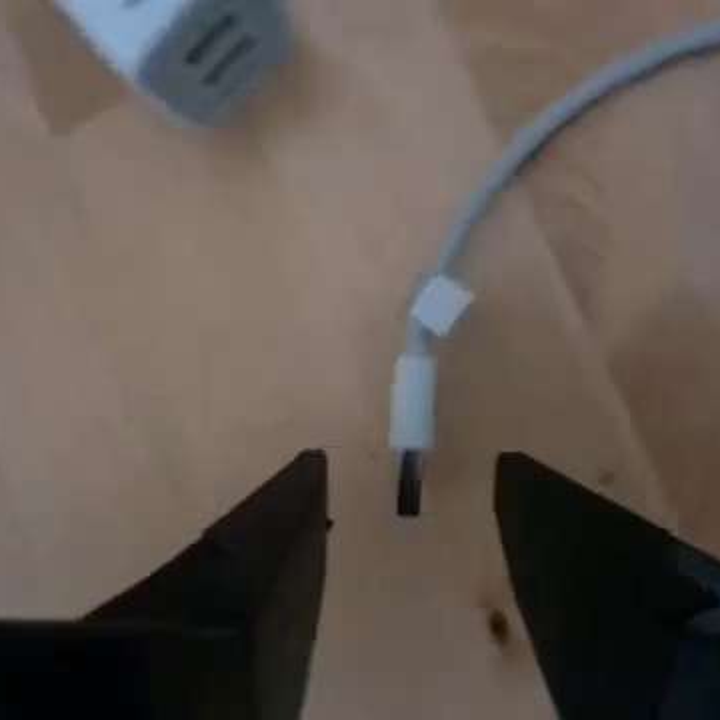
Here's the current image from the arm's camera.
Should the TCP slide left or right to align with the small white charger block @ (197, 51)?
left
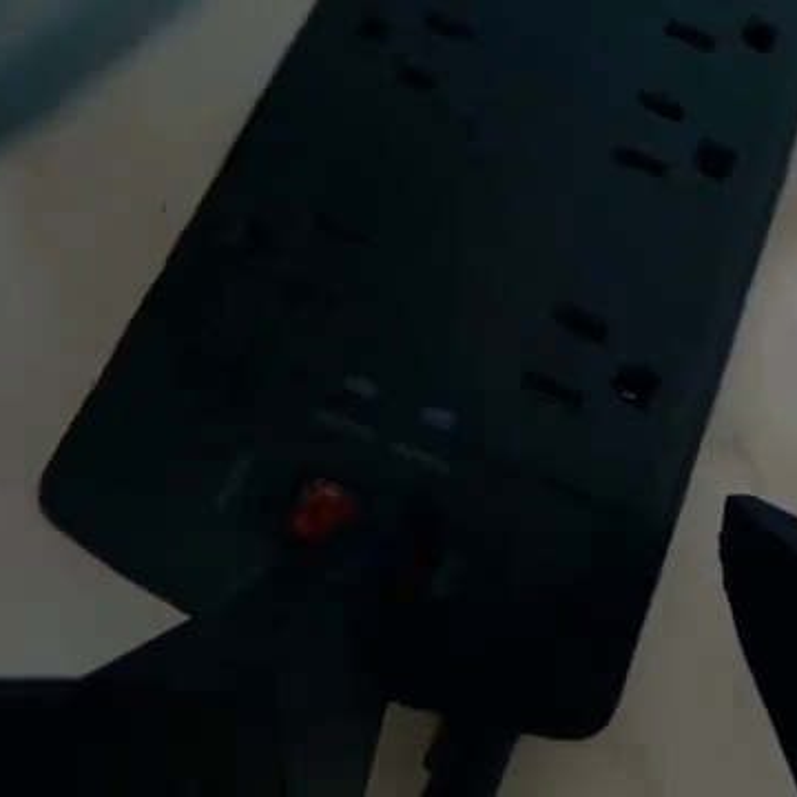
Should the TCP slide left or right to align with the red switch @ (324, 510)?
left
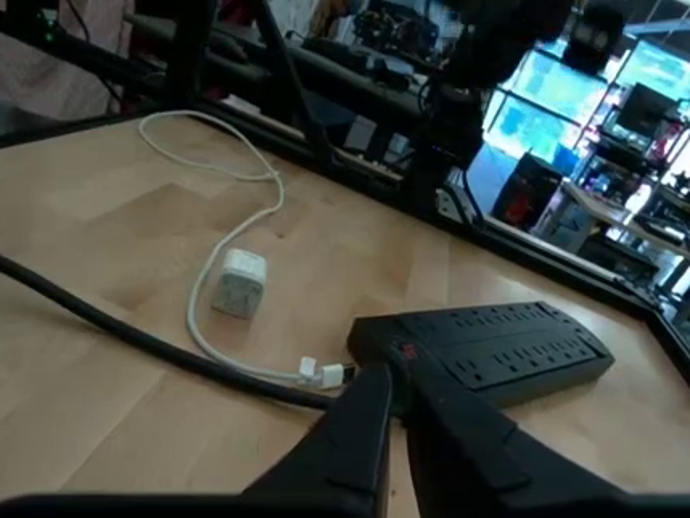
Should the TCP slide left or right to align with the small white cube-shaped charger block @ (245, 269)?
left
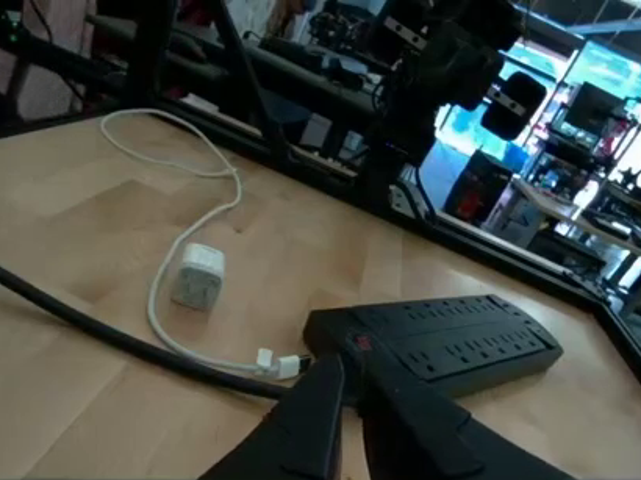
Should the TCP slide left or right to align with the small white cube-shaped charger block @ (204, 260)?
left
